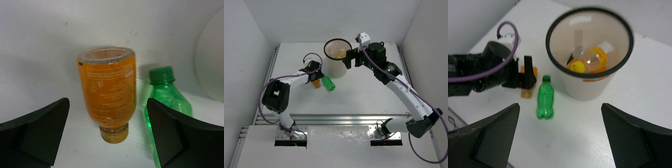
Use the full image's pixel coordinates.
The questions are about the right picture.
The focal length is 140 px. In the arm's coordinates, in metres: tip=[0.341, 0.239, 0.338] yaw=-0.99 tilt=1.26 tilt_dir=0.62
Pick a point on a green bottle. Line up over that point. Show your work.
Green bottle: at (545, 101)
Where the gripper would land: (573, 133)
Gap right in the picture ≈ -0.091 m
Gap up in the picture ≈ 0.102 m
Picture right, in the arm's axes = (cos(yaw), sin(yaw)) = (cos(-0.99), sin(-0.99)) = (0.549, -0.836)
Picture up, in the arm's axes = (-sin(yaw), cos(yaw)) = (0.836, 0.549)
Move = gap right * picture right + gap up * picture up = -0.091 * (0.549, -0.836) + 0.102 * (0.836, 0.549) = (0.035, 0.132) m
New position = tip + move = (0.341, 0.239) + (0.035, 0.132) = (0.376, 0.371) m
Length of the move = sqrt(0.035^2 + 0.132^2) = 0.137 m
Lined up to begin with (within 0.02 m)? 0.137 >= 0.02, so no
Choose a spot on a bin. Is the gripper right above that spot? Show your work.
Bin: at (587, 89)
Where the gripper would land: (573, 133)
Gap right in the picture ≈ 0.048 m
Gap up in the picture ≈ 0.097 m
Picture right, in the arm's axes = (cos(yaw), sin(yaw)) = (cos(-0.99), sin(-0.99)) = (0.549, -0.836)
Picture up, in the arm's axes = (-sin(yaw), cos(yaw)) = (0.836, 0.549)
Move = gap right * picture right + gap up * picture up = 0.048 * (0.549, -0.836) + 0.097 * (0.836, 0.549) = (0.107, 0.013) m
New position = tip + move = (0.341, 0.239) + (0.107, 0.013) = (0.448, 0.252) m
Length of the move = sqrt(0.107^2 + 0.013^2) = 0.108 m
Lined up (within 0.02 m)? 0.108 >= 0.02, so no
